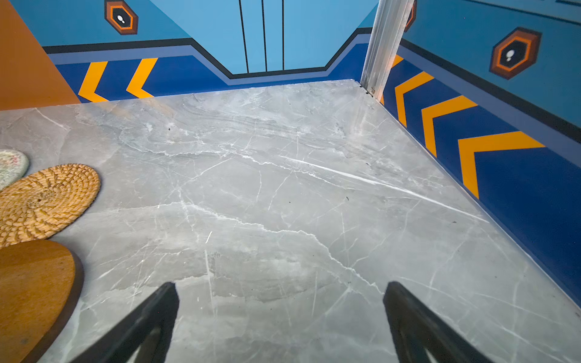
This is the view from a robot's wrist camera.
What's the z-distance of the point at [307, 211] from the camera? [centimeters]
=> 21.5 cm
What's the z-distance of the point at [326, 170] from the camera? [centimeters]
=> 25.5 cm
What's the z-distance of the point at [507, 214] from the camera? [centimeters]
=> 26.1 cm
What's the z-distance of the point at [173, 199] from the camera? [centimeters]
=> 22.0 cm
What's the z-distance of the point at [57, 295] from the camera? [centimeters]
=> 14.9 cm
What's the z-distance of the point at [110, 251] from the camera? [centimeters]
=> 18.0 cm
